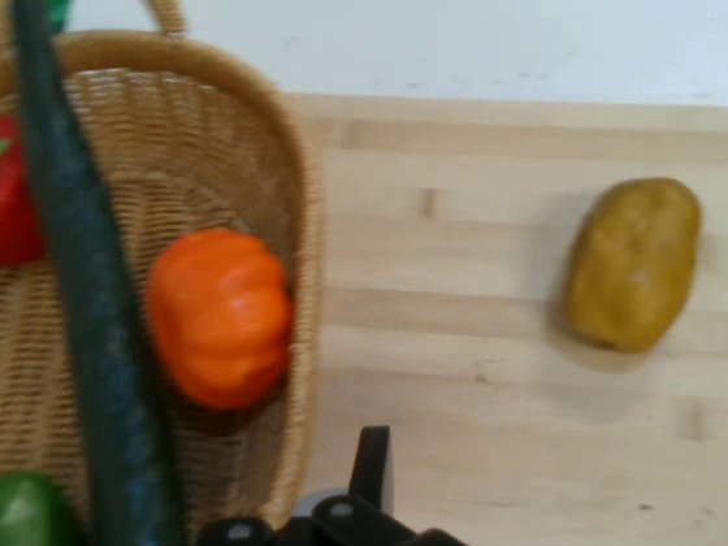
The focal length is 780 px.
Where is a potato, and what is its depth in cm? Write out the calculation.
Position in the image: (633, 264)
Endpoints: (616, 351), (645, 178)
Apparent size = √((645 - 616)² + (351 - 178)²) = 175 px
Real size ≈ 8.7 cm
Distance = focal length × real size / apparent size = 780 × 8.7 / 175 = 38.8 cm
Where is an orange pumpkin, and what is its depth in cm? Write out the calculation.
Position in the image: (219, 316)
Endpoints: (200, 231), (242, 408)
Apparent size = √((242 - 200)² + (408 - 231)²) = 182 px
Real size ≈ 8.4 cm
Distance = focal length × real size / apparent size = 780 × 8.4 / 182 = 36.0 cm
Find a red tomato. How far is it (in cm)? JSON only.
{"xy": [16, 195], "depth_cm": 39.8}
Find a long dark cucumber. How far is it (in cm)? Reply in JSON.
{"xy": [98, 352], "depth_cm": 36.0}
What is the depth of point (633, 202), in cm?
38.1
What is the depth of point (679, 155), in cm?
45.9
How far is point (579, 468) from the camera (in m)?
0.377
